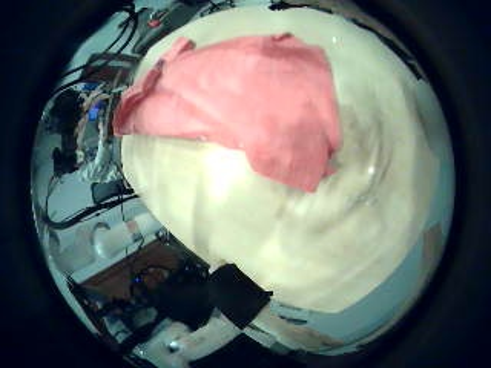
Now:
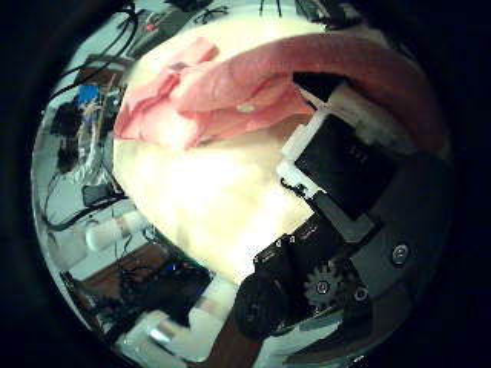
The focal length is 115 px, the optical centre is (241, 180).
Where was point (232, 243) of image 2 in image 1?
[260, 256]
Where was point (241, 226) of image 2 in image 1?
[274, 241]
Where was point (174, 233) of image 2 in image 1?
[191, 240]
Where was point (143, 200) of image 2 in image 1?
[155, 202]
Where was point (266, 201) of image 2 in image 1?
[308, 217]
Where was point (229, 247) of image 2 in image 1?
[256, 260]
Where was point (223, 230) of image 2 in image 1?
[251, 244]
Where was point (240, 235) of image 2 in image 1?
[271, 250]
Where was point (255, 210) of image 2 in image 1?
[293, 226]
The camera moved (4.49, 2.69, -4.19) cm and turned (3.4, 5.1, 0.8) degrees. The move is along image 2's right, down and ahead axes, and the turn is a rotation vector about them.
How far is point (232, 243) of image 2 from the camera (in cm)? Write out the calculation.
Same point in image 1: (260, 256)
Lens distortion: too large to triangulate
Depth ≈ 24.7 cm
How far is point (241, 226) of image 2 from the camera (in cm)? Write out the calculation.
Same point in image 1: (274, 241)
Lens distortion: too large to triangulate
Depth ≈ 23.2 cm
